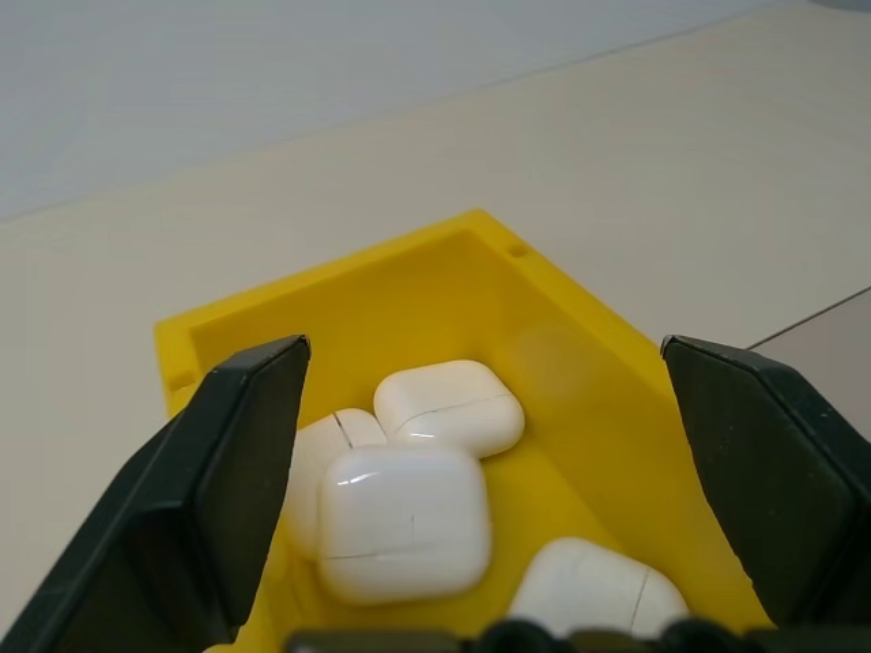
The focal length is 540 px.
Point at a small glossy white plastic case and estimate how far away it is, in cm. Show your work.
Pixel: (452, 402)
Edge pixels: (376, 392), (523, 417)
Size in pixels = √((523 − 376)² + (417 − 392)²) = 149 px
Physical size ≈ 5.5 cm
Distance = focal length × physical size / size in pixels = 540 × 5.5 / 149 = 19.9 cm
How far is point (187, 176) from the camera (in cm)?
43.8
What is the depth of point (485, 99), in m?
0.515
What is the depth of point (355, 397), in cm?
20.7
